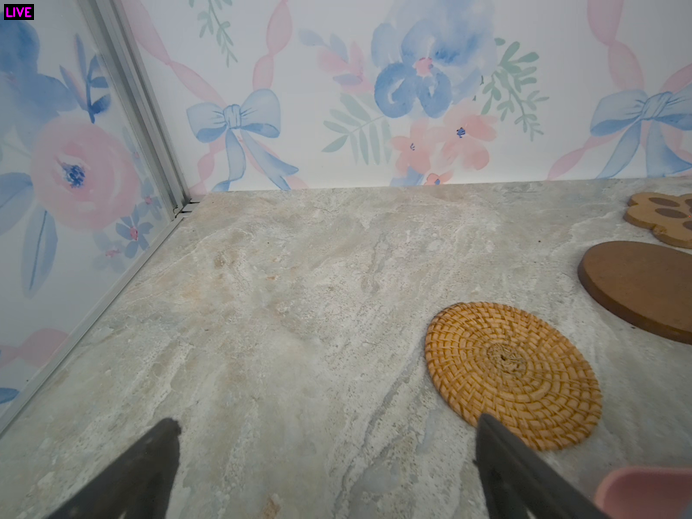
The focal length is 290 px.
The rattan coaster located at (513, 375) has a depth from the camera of 19.5 cm.
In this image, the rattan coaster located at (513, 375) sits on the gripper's right.
